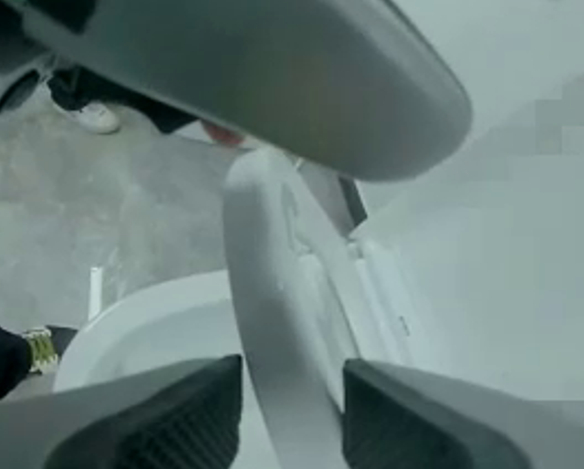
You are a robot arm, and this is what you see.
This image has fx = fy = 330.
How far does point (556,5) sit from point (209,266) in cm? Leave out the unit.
107
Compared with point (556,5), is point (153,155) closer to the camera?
nope
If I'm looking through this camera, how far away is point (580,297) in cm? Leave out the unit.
32
